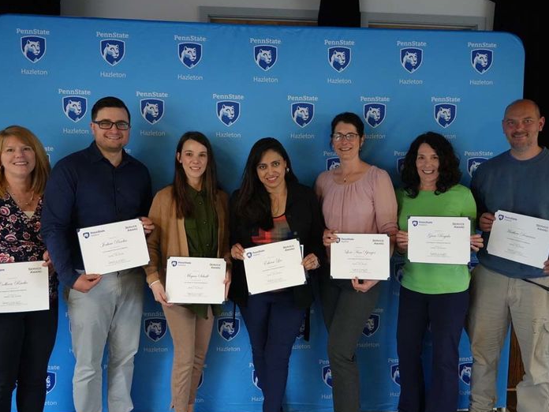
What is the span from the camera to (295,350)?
2630 millimetres

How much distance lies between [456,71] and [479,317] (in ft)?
4.98

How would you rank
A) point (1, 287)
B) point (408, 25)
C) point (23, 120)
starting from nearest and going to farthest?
point (1, 287) → point (23, 120) → point (408, 25)

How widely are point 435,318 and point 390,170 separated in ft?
3.08

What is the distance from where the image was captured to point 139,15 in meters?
3.48

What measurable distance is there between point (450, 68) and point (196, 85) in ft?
5.25

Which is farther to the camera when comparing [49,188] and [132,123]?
[132,123]

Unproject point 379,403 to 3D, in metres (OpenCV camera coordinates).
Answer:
(0.70, 1.30, 2.68)

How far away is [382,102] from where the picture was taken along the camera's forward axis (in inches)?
100

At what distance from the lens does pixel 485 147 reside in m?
2.61

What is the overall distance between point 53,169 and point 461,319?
2254mm

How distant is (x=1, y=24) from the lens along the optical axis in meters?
2.40

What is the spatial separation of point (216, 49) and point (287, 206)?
3.61 feet

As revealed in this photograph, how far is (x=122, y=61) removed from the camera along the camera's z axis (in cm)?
246

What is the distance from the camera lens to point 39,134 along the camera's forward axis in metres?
2.46

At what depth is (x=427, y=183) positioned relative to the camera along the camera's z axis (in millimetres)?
2213

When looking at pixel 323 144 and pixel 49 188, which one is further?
pixel 323 144

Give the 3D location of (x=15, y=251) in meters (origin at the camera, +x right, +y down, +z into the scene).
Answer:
(-1.22, 0.21, 1.96)

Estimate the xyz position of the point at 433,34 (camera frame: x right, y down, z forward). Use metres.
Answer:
(1.01, -1.09, 2.54)

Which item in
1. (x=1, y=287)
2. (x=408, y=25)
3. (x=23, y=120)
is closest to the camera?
(x=1, y=287)

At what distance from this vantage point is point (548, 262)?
2.05 m

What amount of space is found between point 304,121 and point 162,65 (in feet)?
3.03

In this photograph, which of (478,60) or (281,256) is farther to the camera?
(478,60)
